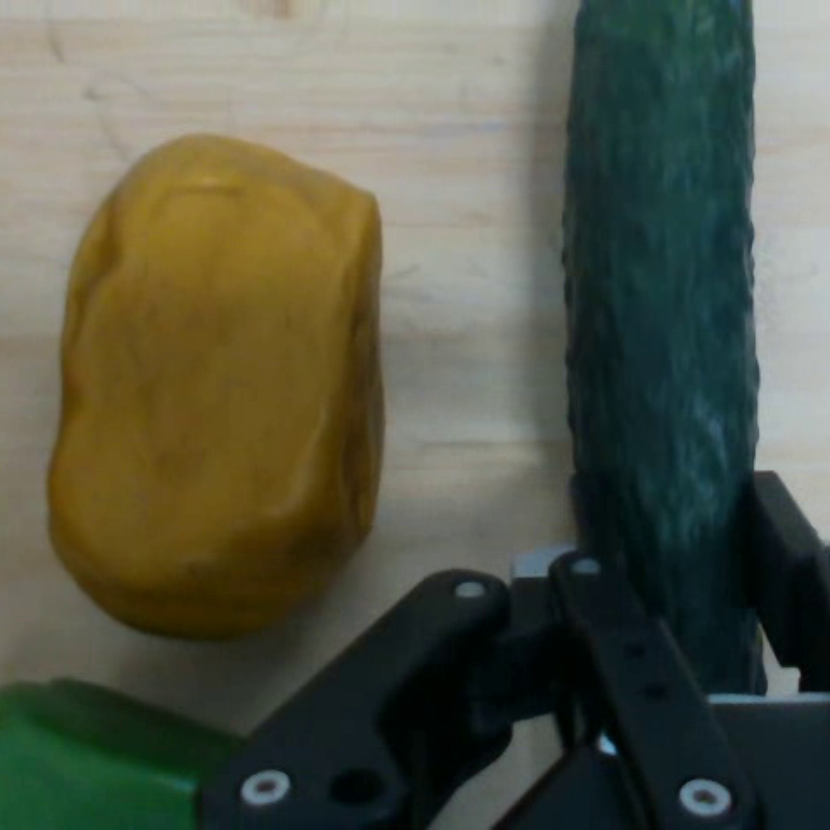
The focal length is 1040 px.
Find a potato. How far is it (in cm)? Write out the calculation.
Position in the image: (213, 388)
Opposite edges: (197, 638), (246, 142)
Span in pixels = √((246 − 197)² + (638 − 142)²) = 498 px
Physical span ≈ 9.2 cm
Distance = focal length × physical span ÷ span in pixels = 1040 × 9.2 ÷ 498 = 19.2 cm
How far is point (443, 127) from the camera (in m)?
0.24
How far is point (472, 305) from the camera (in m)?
0.23
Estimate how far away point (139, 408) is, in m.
0.18
